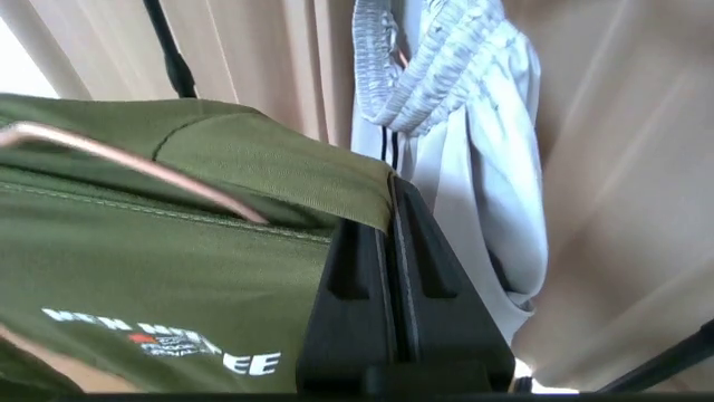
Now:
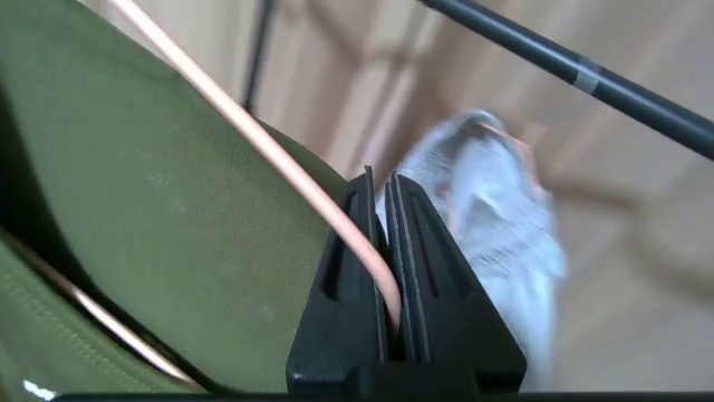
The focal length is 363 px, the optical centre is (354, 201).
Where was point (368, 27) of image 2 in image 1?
out of view
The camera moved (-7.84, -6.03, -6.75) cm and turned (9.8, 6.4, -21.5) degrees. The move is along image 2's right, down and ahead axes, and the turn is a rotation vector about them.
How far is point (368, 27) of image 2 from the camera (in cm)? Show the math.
Match in image 1: out of view, so can't triangulate
Estimated depth ≈ 55.3 cm
